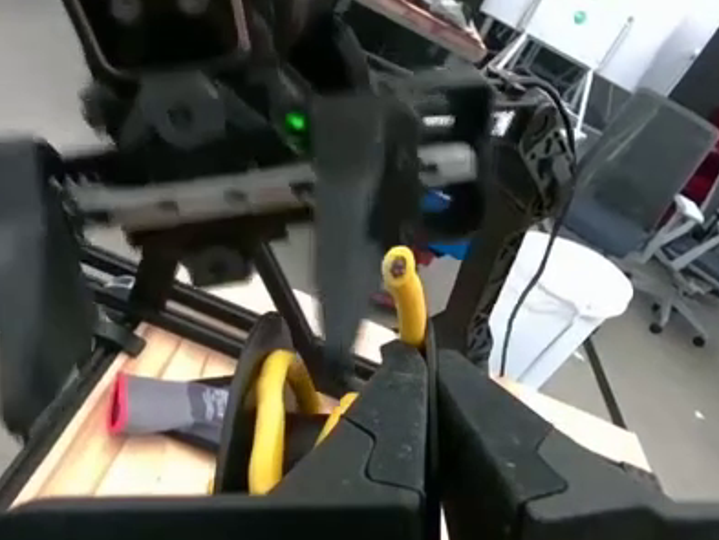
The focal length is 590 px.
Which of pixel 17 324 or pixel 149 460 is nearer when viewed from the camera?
pixel 17 324

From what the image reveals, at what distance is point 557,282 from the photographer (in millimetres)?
1802

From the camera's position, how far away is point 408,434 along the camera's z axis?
71 mm

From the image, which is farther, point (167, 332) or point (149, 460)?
point (167, 332)

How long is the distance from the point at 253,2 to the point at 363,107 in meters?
0.047

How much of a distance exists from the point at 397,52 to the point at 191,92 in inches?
115.54

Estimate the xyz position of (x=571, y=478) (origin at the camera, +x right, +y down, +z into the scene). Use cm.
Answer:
(2.2, 2.2, 6.1)

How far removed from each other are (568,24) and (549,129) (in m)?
4.692

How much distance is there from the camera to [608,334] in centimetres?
316.5

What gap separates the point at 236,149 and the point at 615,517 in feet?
0.511

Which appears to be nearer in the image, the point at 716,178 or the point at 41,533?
the point at 41,533

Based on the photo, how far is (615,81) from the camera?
467.9cm

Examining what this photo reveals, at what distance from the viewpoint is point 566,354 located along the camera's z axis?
6.728 ft

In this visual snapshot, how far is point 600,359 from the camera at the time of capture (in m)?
2.875

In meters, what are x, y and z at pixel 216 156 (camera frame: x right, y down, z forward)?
(-0.043, -0.034, 0.178)

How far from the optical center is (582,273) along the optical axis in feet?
6.234

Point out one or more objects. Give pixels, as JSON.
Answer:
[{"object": "strand", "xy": [408, 326]}]

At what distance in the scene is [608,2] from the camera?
4.411 metres
